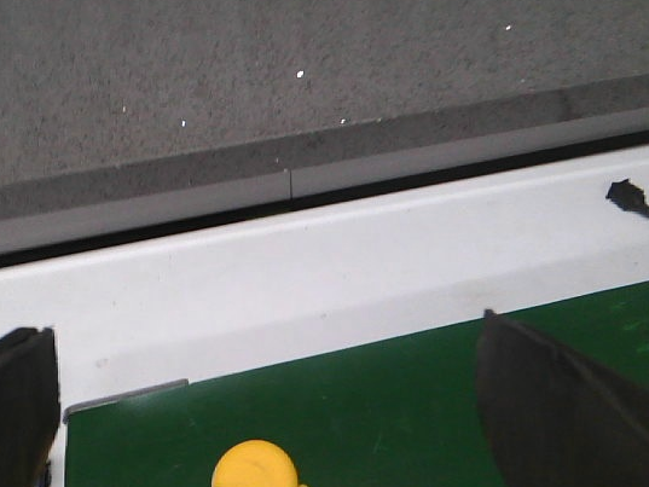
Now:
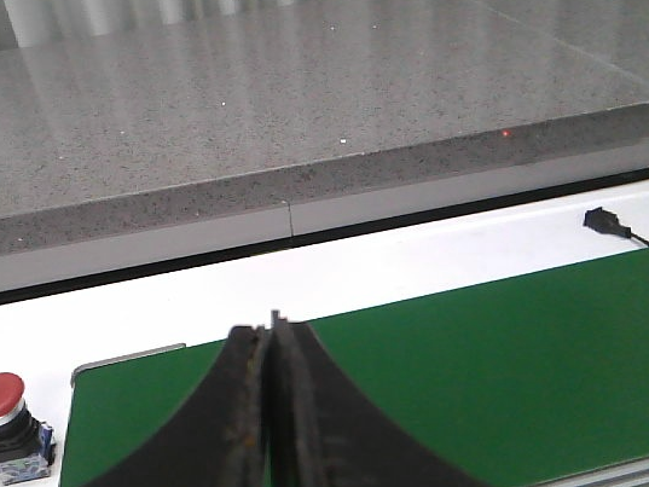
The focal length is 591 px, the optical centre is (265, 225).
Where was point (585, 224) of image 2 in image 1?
[608, 196]
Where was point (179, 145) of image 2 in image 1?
[163, 91]
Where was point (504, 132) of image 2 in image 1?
[539, 96]
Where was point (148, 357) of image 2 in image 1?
[146, 394]
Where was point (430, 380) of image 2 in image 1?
[454, 443]
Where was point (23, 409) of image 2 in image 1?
hidden
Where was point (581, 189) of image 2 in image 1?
[609, 147]
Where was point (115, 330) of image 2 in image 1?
[103, 314]
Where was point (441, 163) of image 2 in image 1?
[465, 128]
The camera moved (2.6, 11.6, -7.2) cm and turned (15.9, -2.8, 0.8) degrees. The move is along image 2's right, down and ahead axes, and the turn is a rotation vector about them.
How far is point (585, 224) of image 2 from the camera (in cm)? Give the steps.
Match in image 1: (608, 196)
Lens distortion: small
With the camera's turn undone = (608, 196) rotated by (-15.9, 2.8, -0.8) degrees = (658, 359)
Disparity in y = 359 - 224 = 135 px
Pixels from centre = 359 - 225 = 134 px
Depth = (focal length × move down - pixels from centre × move ahead) / disparity = (591 × 11.6 - 134 × (-7.2)) / 135 = (6855.6 - (-964.8)) / 135 = 7820.4 / 135 = 57.9 cm
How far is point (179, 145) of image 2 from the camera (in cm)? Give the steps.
Match in image 1: (163, 91)
Lens distortion: small
With the camera's turn undone = (163, 91) rotated by (-15.9, 2.8, -0.8) degrees = (194, 259)
Disparity in y = 259 - 145 = 114 px
Pixels from centre = 259 - 225 = 34 px
Depth = (focal length × move down - pixels from centre × move ahead) / disparity = (591 × 11.6 - 34 × (-7.2)) / 114 = (6855.6 - (-244.8)) / 114 = 7100.4 / 114 = 62.3 cm
